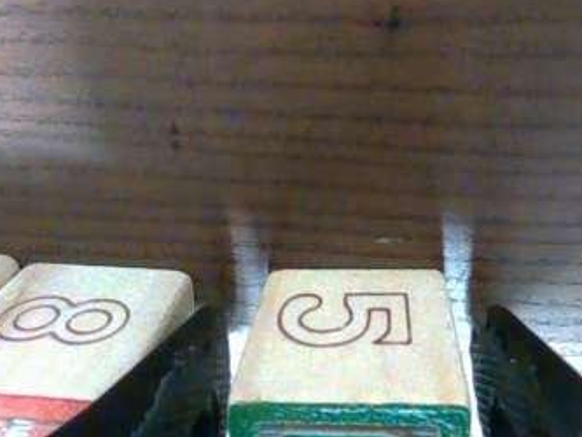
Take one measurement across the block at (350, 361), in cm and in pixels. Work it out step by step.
Actual size ≈ 2.9 cm
Endpoints: (240, 361), (460, 361)
Size in the image = 460 - 240 = 220 px
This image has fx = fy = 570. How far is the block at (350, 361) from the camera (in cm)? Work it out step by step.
Depth = focal length · actual size / size in the image = 570 · 2.9 / 220 = 7.5 cm
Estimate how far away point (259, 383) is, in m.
0.07
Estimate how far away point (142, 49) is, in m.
0.09
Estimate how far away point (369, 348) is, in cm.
7.7
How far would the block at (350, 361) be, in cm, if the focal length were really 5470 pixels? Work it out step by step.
Depth = focal length · actual size / size in the image = 5470 · 2.9 / 220 = 72.1 cm
